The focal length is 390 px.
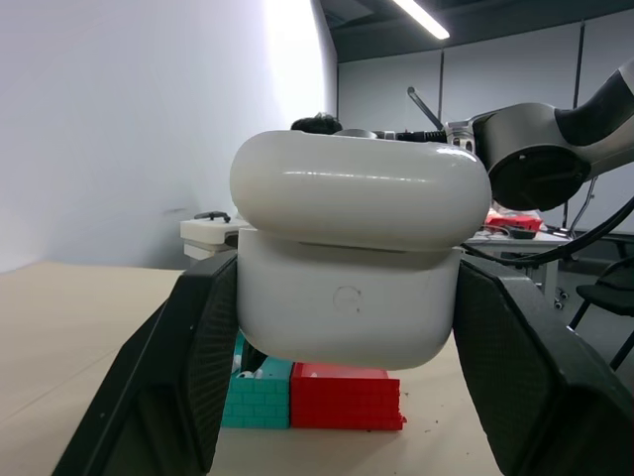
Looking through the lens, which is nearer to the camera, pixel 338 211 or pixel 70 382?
pixel 338 211

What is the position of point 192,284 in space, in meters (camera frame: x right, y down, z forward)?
(-0.024, 0.009, 0.076)

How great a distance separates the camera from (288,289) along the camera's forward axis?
0.085 m

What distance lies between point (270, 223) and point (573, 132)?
279mm

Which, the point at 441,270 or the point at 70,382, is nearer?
the point at 441,270

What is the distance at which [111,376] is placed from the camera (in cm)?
6.1

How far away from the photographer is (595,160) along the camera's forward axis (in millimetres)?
270

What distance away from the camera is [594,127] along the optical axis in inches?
10.33

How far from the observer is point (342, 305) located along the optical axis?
0.278ft

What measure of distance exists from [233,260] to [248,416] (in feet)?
0.668

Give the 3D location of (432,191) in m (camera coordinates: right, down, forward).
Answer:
(0.023, -0.009, 0.073)

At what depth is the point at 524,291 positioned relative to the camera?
0.072 m

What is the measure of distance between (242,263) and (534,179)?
0.889 ft

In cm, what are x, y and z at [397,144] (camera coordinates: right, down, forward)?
(1.7, -2.0, 8.0)

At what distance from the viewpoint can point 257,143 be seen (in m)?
0.081

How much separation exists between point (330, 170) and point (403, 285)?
29mm

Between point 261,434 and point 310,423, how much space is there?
0.034 meters

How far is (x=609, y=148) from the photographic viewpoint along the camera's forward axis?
10.38 inches

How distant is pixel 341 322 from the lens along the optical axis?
8.5cm

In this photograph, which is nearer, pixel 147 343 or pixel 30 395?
pixel 147 343
